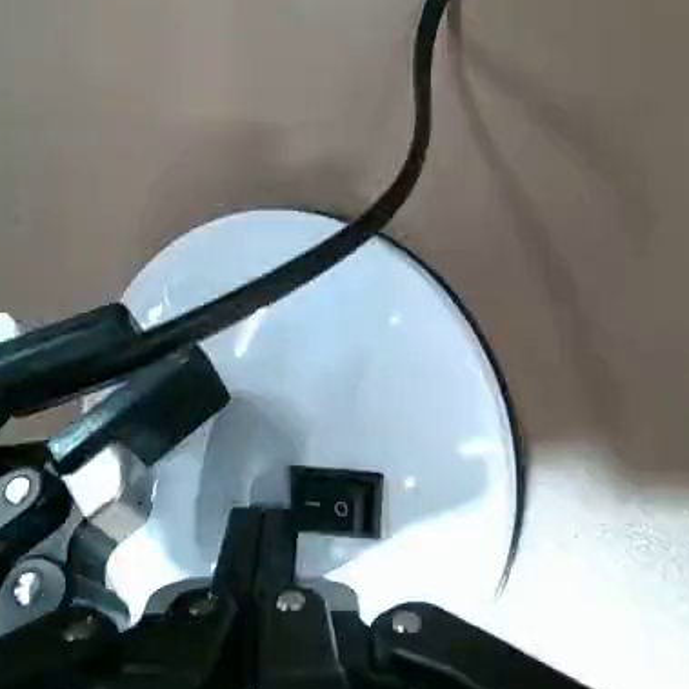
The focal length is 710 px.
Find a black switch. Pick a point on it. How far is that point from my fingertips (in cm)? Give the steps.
Where the fingertips would meet: at (269, 540), depth ≈ 15.6 cm
Black switch: at (331, 500), depth ≈ 18.3 cm
Ahead = object depth − fingertip depth = 18.3 − 15.6 = 2.7 cm
Right of the fingertips ≈ 1.5 cm
Down from the fingertips ≈ -0.1 cm
Total distance = √(ahead² + right² + down²) = √(2.7² + 1.5² + (-0.1)²) = 3.1 cm
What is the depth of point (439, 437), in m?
0.170
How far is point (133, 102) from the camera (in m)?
0.239
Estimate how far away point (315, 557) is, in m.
0.186
